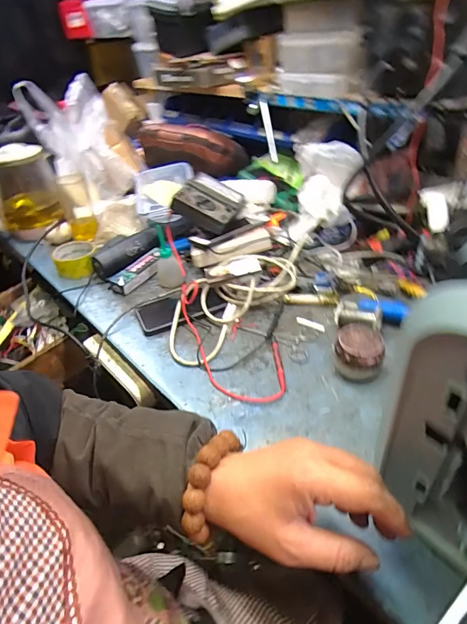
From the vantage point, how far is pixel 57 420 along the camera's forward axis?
1.237ft

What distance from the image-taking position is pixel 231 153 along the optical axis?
0.973 m

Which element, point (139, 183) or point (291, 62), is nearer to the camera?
point (291, 62)

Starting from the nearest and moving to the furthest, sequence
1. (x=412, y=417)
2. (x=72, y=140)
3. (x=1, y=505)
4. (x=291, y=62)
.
1. (x=1, y=505)
2. (x=412, y=417)
3. (x=291, y=62)
4. (x=72, y=140)

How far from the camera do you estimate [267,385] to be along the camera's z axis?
523 mm

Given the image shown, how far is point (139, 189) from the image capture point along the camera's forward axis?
101.6 centimetres

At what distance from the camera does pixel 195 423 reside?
368 millimetres

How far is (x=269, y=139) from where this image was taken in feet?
2.931

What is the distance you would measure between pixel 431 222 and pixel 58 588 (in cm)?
76.9

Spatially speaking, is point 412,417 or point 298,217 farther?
point 298,217

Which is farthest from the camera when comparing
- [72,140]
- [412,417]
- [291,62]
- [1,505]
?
[72,140]

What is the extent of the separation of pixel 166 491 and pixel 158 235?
605 millimetres

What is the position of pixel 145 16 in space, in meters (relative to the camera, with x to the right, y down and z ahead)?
(-0.229, -0.768, 1.001)

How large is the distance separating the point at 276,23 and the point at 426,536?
1.003 m

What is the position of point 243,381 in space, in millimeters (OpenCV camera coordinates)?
(14, 97, 535)

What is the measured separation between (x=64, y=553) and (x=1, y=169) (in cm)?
88.0

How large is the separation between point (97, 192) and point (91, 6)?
666mm

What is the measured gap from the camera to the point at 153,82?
1162mm

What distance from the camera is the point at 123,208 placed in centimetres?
94.9

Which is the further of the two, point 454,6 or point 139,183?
point 139,183

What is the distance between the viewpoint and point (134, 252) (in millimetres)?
780

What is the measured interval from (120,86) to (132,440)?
1.414 meters

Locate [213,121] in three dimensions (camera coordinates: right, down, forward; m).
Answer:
(-0.059, -0.559, 1.133)
